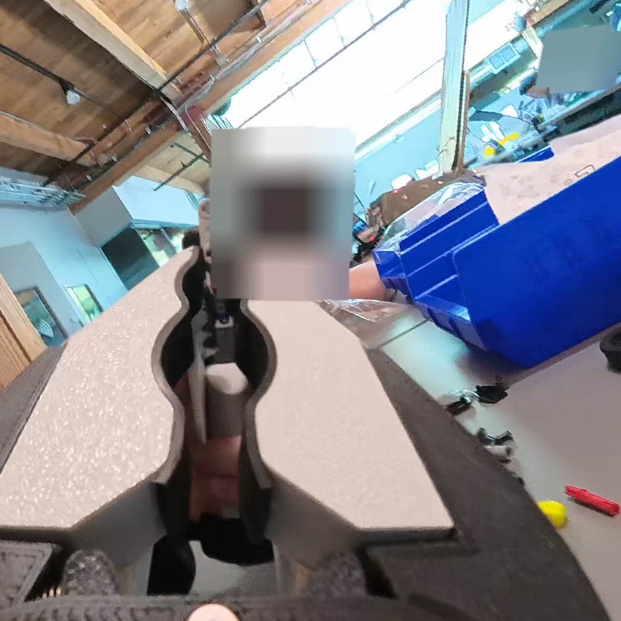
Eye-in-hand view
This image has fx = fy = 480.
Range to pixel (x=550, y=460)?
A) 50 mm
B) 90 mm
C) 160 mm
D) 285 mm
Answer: D)
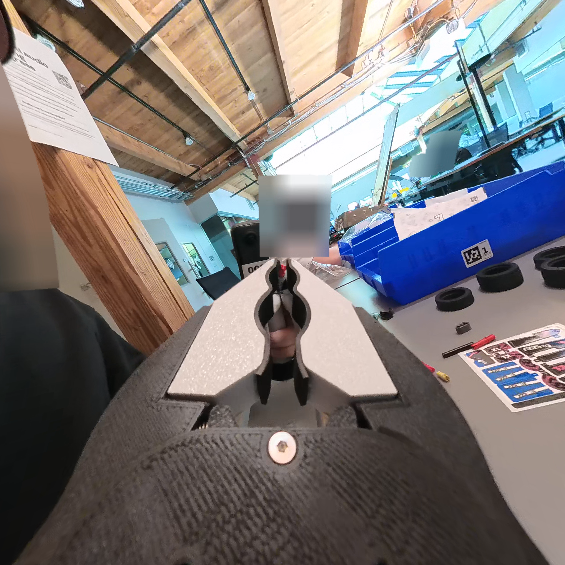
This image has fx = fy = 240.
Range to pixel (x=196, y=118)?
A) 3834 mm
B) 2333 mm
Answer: A)
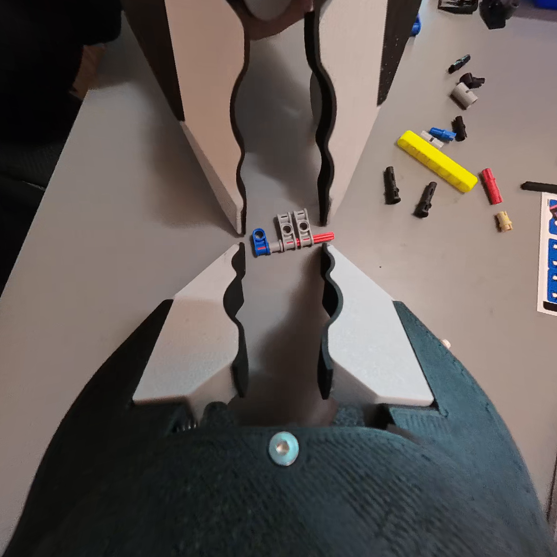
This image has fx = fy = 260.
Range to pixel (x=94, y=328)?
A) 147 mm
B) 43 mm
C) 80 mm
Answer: A)
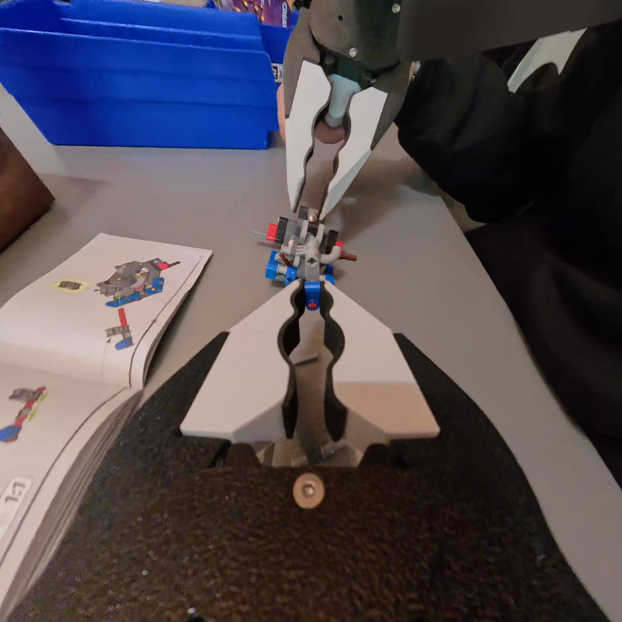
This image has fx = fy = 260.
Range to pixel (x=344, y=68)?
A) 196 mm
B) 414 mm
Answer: A)
